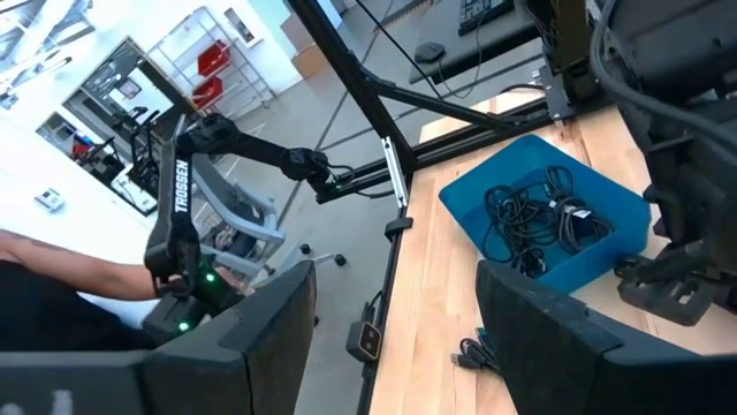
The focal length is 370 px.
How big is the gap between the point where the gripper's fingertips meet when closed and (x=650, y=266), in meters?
0.294

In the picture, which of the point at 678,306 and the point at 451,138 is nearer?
the point at 678,306

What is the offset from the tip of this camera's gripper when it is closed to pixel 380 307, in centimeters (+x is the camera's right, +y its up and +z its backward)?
(1.4, -14.3, -51.6)

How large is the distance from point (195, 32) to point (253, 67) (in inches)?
35.18

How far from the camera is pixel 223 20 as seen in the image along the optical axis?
17.285 feet

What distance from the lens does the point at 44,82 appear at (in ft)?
15.452

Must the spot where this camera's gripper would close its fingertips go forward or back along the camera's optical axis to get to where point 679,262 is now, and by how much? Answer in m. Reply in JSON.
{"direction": "forward", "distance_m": 0.164}

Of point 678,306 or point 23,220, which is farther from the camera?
point 23,220

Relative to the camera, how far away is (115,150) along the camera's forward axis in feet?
15.134

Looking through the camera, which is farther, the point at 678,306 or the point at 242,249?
the point at 242,249

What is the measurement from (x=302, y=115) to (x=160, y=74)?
7.397ft

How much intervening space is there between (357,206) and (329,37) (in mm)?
1887

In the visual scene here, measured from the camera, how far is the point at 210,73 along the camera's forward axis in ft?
18.137

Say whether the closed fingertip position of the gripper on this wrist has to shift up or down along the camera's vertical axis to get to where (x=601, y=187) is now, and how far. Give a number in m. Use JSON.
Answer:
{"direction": "up", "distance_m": 0.048}

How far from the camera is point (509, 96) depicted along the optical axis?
0.837m

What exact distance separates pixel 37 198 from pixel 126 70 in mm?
3696

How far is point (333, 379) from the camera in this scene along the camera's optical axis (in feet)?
5.386

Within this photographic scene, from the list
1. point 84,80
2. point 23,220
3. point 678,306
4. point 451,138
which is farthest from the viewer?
point 84,80

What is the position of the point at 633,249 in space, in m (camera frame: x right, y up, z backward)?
(0.318, -0.046, -0.438)

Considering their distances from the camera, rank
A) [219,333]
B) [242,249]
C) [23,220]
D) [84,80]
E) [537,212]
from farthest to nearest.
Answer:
[84,80] → [23,220] → [242,249] → [537,212] → [219,333]

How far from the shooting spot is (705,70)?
0.221m

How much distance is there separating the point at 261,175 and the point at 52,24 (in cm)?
338.8

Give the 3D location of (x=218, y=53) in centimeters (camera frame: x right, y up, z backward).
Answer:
(-216.6, 230.4, -543.7)

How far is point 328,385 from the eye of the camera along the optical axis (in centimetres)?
163.3

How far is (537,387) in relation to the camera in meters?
0.077

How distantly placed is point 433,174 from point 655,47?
1.900 ft

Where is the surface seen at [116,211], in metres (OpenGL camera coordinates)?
(-1.770, -0.005, -2.628)
